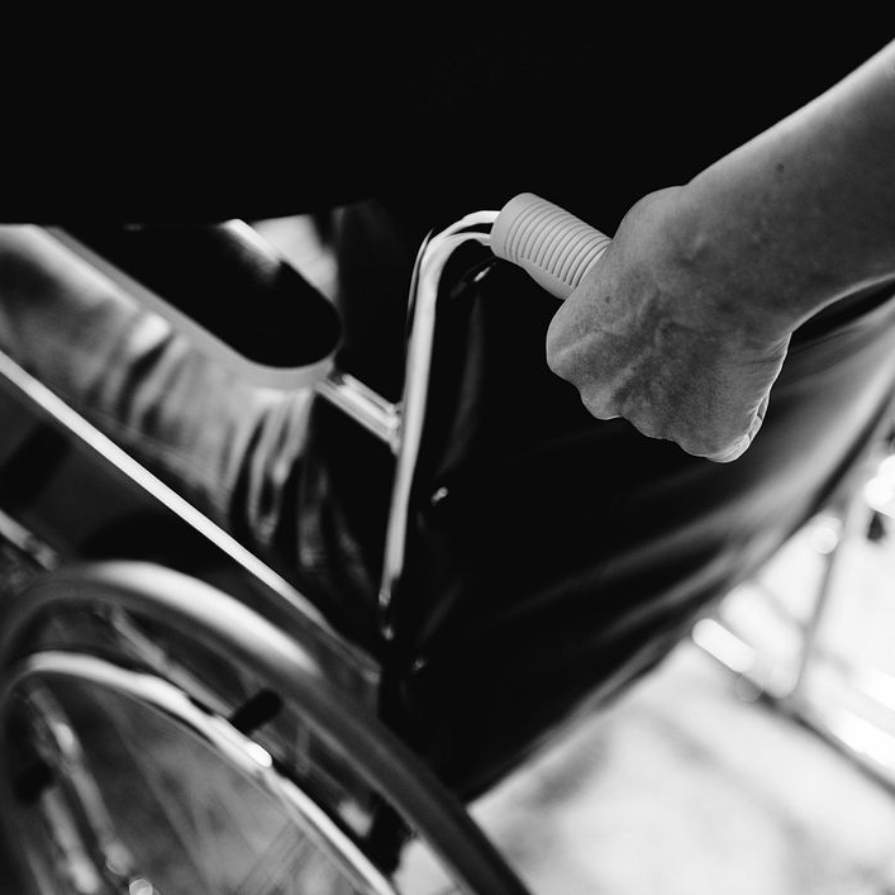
Tell me how wide the ribbed grip handle at pixel [546, 242] is. Use cm. A rough figure will do. 3 centimeters
Which one is closer up, the chrome frame tube at pixel [420, 390] or the ribbed grip handle at pixel [546, 242]? the ribbed grip handle
How far are the ribbed grip handle at pixel [546, 242] and the chrome frame tube at pixel [420, 390] from each other? Use cm. A rough figure will do. 15 centimeters
